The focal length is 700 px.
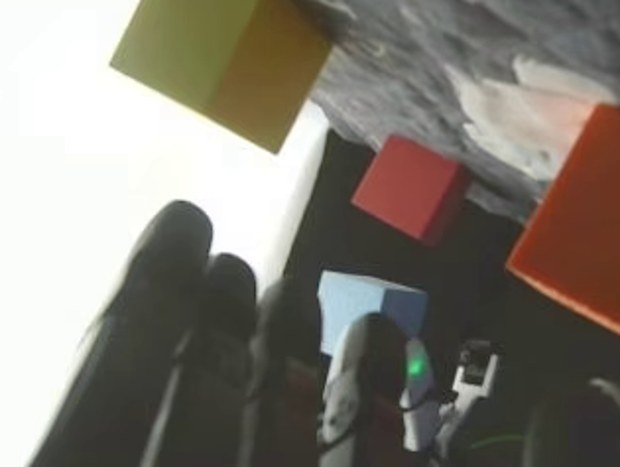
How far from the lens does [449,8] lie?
145mm

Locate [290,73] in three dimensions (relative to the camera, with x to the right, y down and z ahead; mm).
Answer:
(-6, -53, 238)

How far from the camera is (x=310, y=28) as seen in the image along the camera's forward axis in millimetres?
234

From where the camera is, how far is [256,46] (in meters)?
0.219

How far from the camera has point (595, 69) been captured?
133 millimetres

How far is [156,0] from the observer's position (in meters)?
0.224

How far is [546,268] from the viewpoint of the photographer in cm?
15.8

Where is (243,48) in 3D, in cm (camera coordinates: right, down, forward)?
(-2.0, -5.5, 21.5)

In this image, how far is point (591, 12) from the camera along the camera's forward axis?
0.363 feet

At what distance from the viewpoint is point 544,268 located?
0.520 ft

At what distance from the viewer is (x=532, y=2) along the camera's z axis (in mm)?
119
